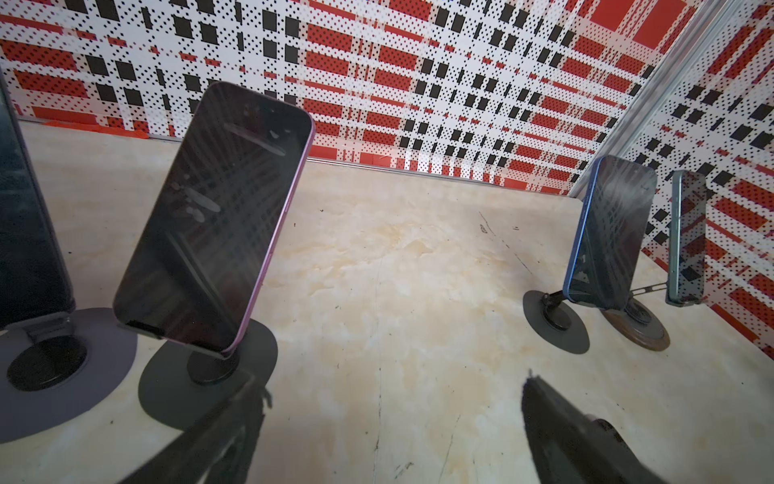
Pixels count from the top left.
If I'm looking through this camera, how far away is the blue phone seen at (622,182)? (Unit: millimeters) Roughly is fine. Just the number.
284
I'm curious how wide the purple-edged phone seen at (197,268) is. (Unit: millimeters) Roughly is fine. Just the number.
72
Which has more distance from the camera: the purple-edged phone seen at (197,268) or the dark grey metal stand seen at (175,400)?
dark grey metal stand
